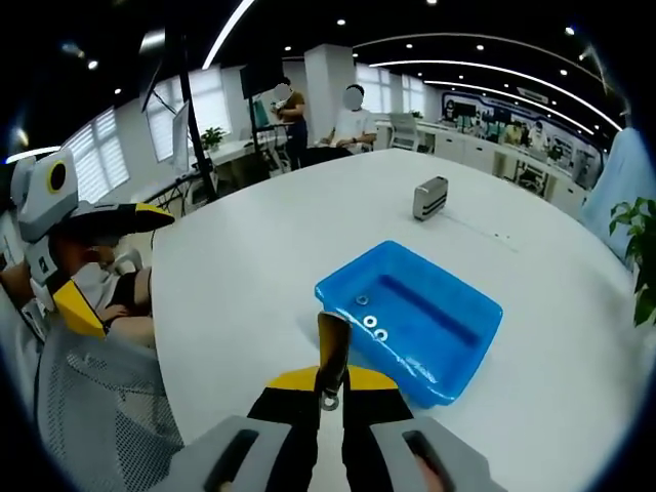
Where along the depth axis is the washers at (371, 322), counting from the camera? 9.3 inches
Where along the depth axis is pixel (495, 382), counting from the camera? 6.0 inches
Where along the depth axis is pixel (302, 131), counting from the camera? 78.2 inches
